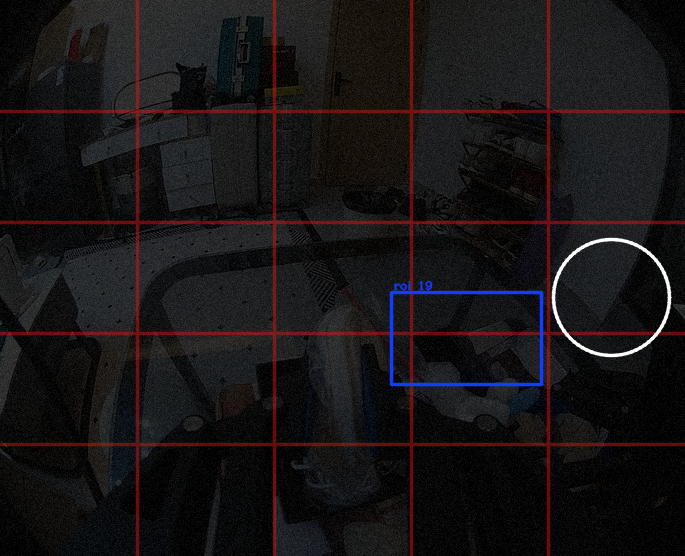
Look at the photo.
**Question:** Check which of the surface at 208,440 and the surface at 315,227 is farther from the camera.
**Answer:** surface at 315,227

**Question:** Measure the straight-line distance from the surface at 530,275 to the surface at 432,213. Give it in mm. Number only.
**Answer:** 958

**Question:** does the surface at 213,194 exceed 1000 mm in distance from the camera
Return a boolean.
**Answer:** True

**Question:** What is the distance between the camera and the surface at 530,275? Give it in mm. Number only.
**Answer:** 1189

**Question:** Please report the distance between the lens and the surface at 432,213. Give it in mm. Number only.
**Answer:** 1927

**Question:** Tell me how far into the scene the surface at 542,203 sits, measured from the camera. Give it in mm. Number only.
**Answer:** 1011

